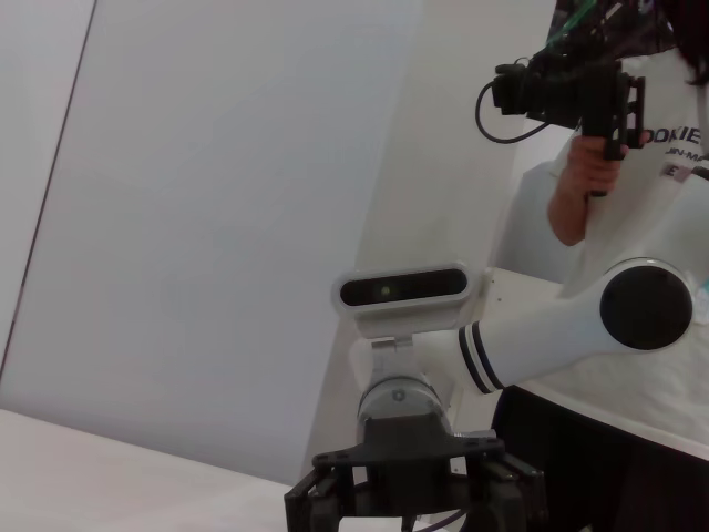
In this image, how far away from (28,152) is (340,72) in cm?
36.9

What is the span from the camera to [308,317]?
0.82 m

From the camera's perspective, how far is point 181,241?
2.631 ft

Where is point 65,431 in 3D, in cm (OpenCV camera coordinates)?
(-31.9, 18.5, 77.3)

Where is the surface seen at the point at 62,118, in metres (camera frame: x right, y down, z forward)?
(-0.329, -0.175, 0.788)

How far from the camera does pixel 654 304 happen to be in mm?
497

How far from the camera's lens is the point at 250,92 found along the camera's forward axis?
81.5cm

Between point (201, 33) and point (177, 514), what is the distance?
1.763 feet

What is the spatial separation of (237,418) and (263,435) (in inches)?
1.44

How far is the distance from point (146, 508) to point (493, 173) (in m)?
0.58

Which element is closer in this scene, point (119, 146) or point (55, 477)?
point (55, 477)

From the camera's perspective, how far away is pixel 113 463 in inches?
28.29

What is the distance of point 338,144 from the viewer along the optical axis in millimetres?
831

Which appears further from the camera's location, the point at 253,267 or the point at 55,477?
the point at 253,267

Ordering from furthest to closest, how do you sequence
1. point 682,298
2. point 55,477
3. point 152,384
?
1. point 152,384
2. point 55,477
3. point 682,298

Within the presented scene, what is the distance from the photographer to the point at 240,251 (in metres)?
0.81

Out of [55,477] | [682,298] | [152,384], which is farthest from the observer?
[152,384]

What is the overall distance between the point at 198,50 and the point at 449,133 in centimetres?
32.9

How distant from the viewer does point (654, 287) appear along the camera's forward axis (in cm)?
49.8

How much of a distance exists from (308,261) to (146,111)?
259mm

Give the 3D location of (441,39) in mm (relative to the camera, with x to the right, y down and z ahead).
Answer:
(122, -296, 876)

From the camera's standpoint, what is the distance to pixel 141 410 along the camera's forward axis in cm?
78.9

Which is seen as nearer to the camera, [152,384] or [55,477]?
[55,477]
